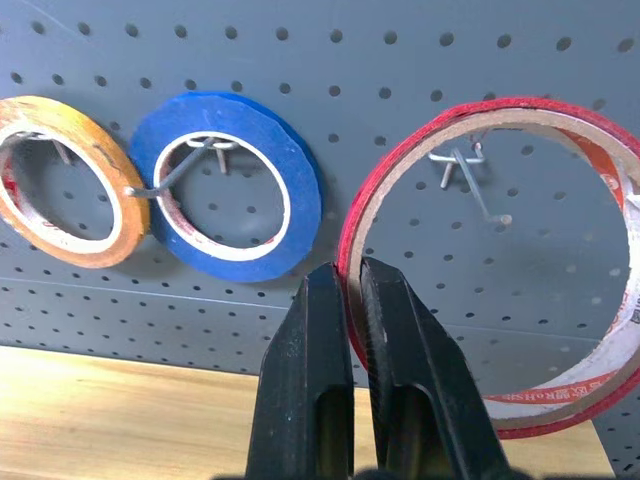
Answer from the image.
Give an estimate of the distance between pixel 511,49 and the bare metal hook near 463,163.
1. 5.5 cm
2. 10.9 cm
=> 1
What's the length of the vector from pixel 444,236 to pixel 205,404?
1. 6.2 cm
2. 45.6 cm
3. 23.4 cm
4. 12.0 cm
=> 3
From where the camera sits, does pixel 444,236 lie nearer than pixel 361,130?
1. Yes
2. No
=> 2
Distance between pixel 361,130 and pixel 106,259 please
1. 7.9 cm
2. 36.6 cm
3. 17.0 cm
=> 3
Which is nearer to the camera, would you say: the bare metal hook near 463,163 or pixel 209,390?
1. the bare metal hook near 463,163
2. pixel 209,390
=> 1
